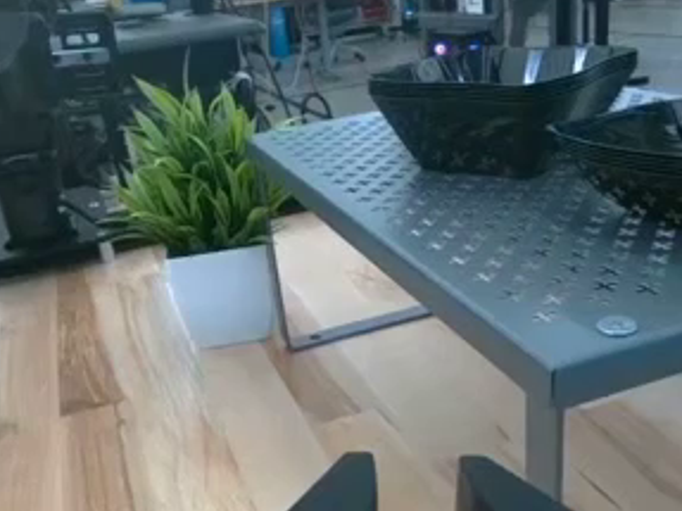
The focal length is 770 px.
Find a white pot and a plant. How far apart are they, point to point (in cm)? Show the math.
White pot: at (217, 281), depth ≈ 48.7 cm
Plant: at (203, 203), depth ≈ 47.1 cm
Difference across the image ≈ 4.7 cm
Depth difference = 48.7 − 47.1 = 1.6 cm
Distance = √(difference across the image² + depth difference²) = √(4.7² + 1.6²) = 5.0 cm
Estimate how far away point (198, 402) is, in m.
0.46
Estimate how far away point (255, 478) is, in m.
0.38
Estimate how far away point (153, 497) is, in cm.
37.7
